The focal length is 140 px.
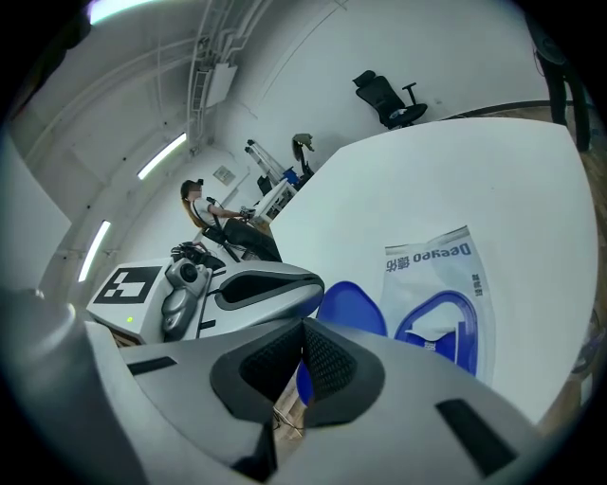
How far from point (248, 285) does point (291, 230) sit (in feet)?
1.191

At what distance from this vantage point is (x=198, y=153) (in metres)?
2.803

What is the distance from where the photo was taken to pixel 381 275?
0.592ft

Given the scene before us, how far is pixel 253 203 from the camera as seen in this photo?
3794 millimetres

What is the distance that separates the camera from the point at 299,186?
7.778 feet

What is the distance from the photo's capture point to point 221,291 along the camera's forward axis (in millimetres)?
118

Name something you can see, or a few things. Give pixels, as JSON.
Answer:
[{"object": "wet wipes pack", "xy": [446, 275]}]

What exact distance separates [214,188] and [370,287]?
4.105m

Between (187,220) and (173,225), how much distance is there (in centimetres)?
37.1

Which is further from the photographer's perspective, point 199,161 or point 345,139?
point 199,161

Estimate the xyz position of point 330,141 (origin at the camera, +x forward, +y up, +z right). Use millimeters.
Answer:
(2226, 1894, 468)

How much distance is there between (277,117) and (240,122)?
0.979 m

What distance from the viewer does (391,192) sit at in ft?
0.827

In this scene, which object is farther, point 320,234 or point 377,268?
point 320,234

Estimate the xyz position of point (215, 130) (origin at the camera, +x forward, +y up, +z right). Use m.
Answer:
(2.697, 2.965, -2.269)

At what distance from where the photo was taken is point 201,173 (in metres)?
2.923

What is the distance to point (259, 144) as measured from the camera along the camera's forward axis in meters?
2.794

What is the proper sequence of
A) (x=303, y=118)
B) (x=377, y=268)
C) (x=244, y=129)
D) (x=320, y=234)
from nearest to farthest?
(x=377, y=268), (x=320, y=234), (x=303, y=118), (x=244, y=129)
